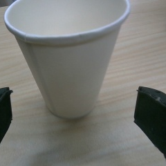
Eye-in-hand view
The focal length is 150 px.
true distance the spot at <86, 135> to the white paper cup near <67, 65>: 70 mm
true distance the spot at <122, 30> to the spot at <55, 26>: 155 mm
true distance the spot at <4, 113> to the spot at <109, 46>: 70 mm
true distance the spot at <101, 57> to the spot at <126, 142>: 75 mm
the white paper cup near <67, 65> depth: 81 mm
